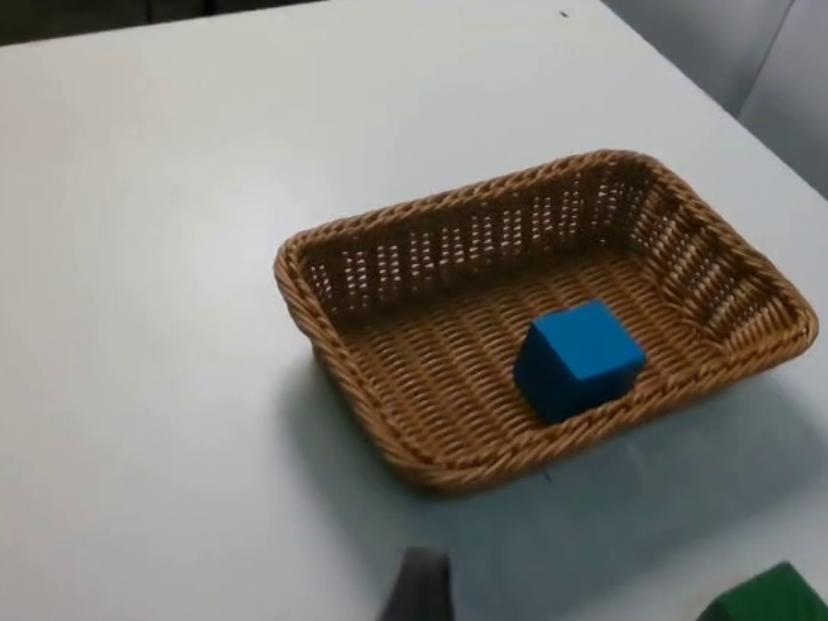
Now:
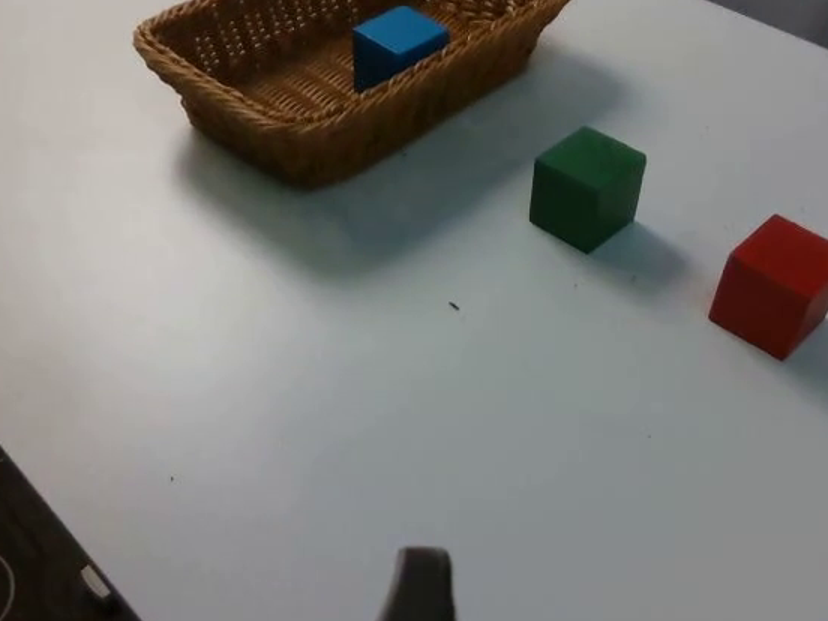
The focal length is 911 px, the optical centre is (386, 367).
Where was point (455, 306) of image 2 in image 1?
out of view
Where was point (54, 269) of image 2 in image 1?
[100, 531]
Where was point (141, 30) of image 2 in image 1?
[287, 251]
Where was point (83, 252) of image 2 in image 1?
[140, 515]
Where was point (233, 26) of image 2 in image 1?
[394, 251]
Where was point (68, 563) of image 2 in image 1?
hidden
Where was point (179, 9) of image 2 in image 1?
[338, 228]
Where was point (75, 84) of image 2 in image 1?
[201, 252]
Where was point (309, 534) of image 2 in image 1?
out of view
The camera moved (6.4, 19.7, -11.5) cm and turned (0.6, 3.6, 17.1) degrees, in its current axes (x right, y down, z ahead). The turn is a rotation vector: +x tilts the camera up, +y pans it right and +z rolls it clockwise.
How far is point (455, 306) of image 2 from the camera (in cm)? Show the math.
Match in image 1: out of view, so can't triangulate
Depth by eye: about 55.4 cm
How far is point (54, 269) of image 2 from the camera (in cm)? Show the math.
Match in image 1: (100, 531)
Lens distortion: small
With the camera's turn undone = (100, 531) rotated by (-0.6, -3.6, -17.1) degrees = (100, 631)
Parallax in y = 631 - 269 = 362 px
Pixels from centre = 631 - 367 = 264 px
Depth = (focal length * move down - pixels from centre * move ahead) / parallax = (911 * 19.7 - 264 * (-11.5)) / 362 = (17946.7 - (-3036)) / 362 = 20982.7 / 362 = 58.0 cm
